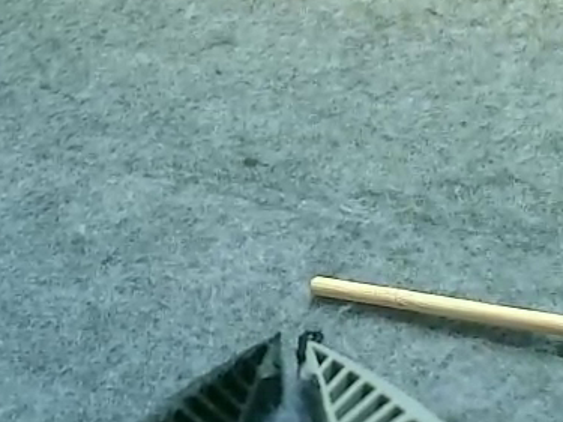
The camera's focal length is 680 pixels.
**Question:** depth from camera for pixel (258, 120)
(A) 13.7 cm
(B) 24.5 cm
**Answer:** (B) 24.5 cm

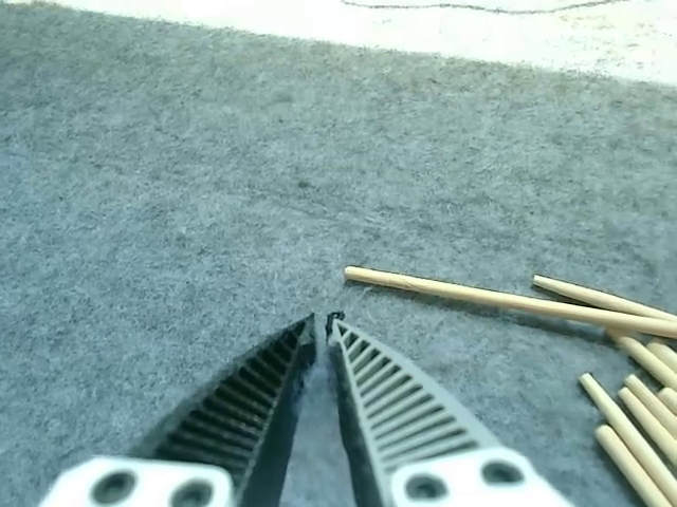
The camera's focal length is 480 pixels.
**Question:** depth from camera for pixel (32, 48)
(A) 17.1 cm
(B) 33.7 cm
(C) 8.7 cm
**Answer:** (B) 33.7 cm

